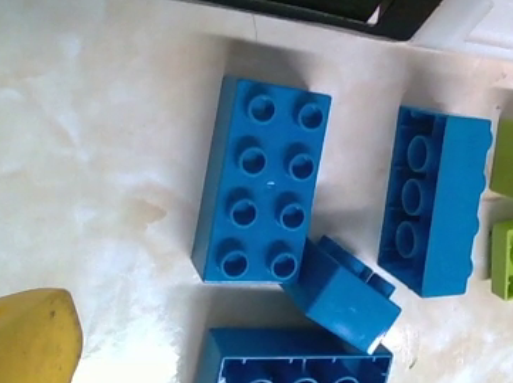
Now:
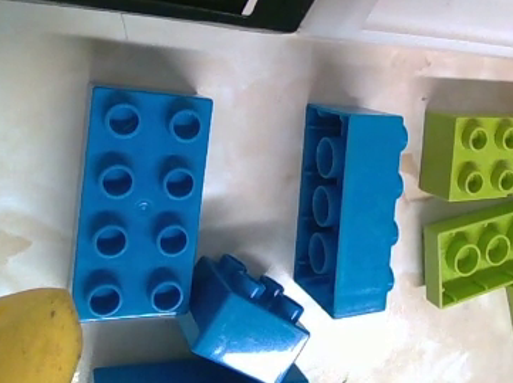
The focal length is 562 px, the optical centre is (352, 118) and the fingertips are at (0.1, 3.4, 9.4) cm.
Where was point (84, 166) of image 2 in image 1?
[223, 147]
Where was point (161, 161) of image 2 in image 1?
[287, 146]
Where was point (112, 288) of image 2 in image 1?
[242, 255]
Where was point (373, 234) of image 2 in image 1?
[458, 225]
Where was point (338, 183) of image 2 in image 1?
[429, 176]
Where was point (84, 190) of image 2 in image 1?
[224, 167]
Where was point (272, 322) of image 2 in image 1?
[371, 296]
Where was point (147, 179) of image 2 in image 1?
[275, 161]
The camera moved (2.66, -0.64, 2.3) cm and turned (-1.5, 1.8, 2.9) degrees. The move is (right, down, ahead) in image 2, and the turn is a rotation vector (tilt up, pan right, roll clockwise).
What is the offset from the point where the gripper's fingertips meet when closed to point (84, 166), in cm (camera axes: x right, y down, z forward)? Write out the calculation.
Same point in image 1: (223, 147)
Lens distortion: small
Corrected for the turn = (223, 147) rotated by (1.5, -1.8, -2.9) degrees = (206, 139)
Shift in x = 206 - 84 = 122 px
Pixels from centre = 206 - 352 = -146 px
Depth = (focal length × move right - pixels from centre × move ahead) / shift = (562 × 2.66 - (-146) × 2.3) / 122 = (1494.92 - (-335.8)) / 122 = 1830.72 / 122 = 15.0 cm
Right of the camera = (x - centre x) × depth / focal length = (84 - 352) × 15.0 / 562 = -7.2 cm
Down from the camera = (y - centre y) × depth / focal length = (166 - 118) × 15.0 / 562 = 1.3 cm
Offset = (right, down, depth) - fingertips = (-7.2, 1.3, 15.0) - (0.1, 3.4, 9.4) = (-7.3, -2.1, 5.6) cm
Is that point where the fingertips would close? no
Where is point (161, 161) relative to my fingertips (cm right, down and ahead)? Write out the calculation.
Same point in image 1: (287, 146)
Lens distortion: small
Corrected for the turn = (287, 146) rotated by (1.5, -1.8, -2.9) degrees = (270, 135)
Shift in x = 270 - 161 = 109 px
Pixels from centre = 270 - 352 = -82 px
Depth = (focal length × move right - pixels from centre × move ahead) / shift = (562 × 2.66 - (-82) × 2.3) / 109 = (1494.92 - (-188.6)) / 109 = 1683.52 / 109 = 15.4 cm
Right of the camera = (x - centre x) × depth / focal length = (161 - 352) × 15.4 / 562 = -5.2 cm
Down from the camera = (y - centre y) × depth / focal length = (161 - 118) × 15.4 / 562 = 1.2 cm
Offset = (right, down, depth) - fingertips = (-5.2, 1.2, 15.4) - (0.1, 3.4, 9.4) = (-5.3, -2.2, 6.0) cm
Is that point where the fingertips would close? no
